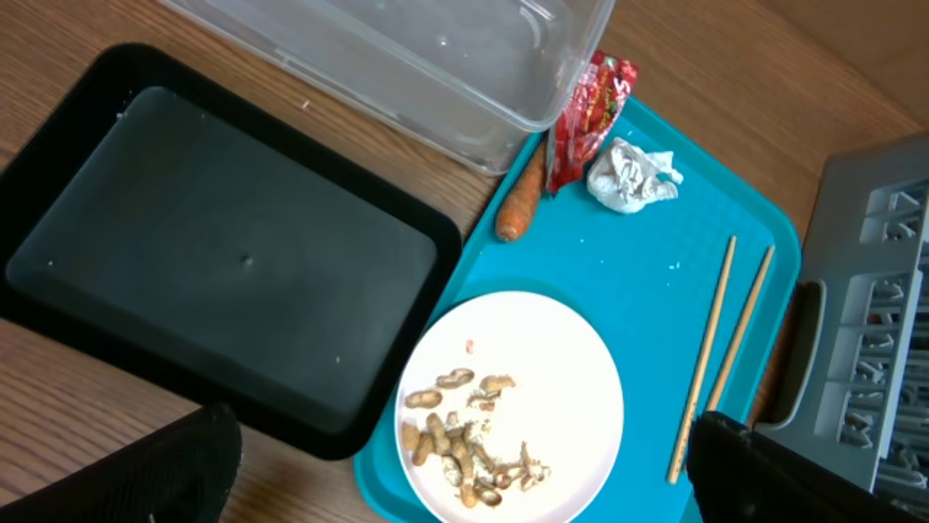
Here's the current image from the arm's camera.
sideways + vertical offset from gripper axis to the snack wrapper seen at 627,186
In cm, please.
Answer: It's 13.3 cm to the right and 4.2 cm down.
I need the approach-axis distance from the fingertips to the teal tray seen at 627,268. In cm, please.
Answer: Roughly 31.1 cm ahead of the tips.
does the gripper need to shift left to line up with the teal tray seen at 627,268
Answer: no
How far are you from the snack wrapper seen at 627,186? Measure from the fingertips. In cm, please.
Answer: 33.5 cm, roughly.
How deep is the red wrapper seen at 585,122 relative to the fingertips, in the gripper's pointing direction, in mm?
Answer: Something like 347 mm.
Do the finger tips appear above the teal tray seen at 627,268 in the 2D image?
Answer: No.
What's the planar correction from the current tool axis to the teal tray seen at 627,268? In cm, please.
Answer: In the tool frame, pointing the fingers straight at the teal tray seen at 627,268 calls for a shift of 14.7 cm to the right and 12.0 cm down.
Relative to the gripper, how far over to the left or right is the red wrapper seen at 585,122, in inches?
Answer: Something like 4.1 in to the right.
